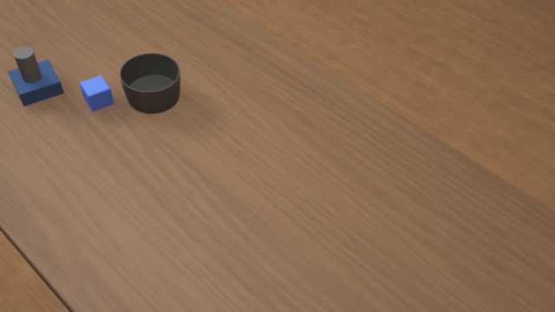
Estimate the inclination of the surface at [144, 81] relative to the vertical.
89°

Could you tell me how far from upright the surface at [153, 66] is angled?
5°

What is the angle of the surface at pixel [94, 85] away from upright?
90°

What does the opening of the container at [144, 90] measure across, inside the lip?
8.5 centimeters

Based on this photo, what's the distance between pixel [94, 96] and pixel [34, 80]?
9.9 centimeters

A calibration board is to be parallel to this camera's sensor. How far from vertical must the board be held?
50°

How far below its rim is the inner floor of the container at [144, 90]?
4.0 centimeters

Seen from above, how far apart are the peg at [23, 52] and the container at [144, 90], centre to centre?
17.8 centimeters

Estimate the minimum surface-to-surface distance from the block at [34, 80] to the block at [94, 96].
3.4 centimeters

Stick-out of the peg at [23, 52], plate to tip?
4.7 centimeters

